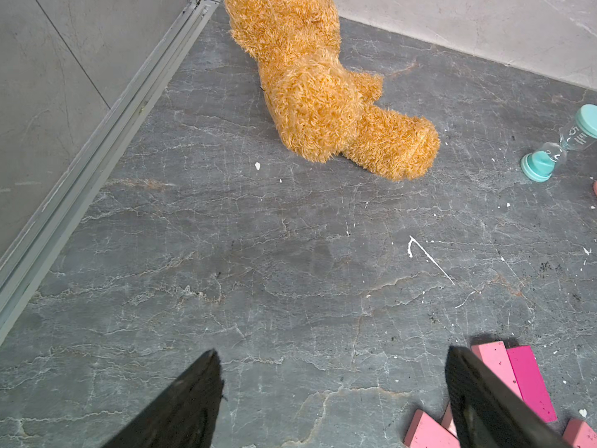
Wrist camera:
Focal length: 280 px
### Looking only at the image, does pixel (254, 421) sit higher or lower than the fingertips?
Lower.

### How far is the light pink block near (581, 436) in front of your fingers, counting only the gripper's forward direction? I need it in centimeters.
About 7.5 cm.

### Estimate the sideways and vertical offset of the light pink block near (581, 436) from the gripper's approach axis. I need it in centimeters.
Right by 22.1 cm, down by 19.4 cm.

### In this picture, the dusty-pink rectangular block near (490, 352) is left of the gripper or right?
Right.

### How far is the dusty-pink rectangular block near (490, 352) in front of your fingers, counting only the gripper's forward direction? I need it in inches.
About 4.8 in.

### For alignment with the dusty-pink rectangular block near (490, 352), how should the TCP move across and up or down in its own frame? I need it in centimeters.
Right by 15.1 cm, down by 14.8 cm.

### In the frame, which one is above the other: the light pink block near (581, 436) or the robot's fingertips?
The robot's fingertips.

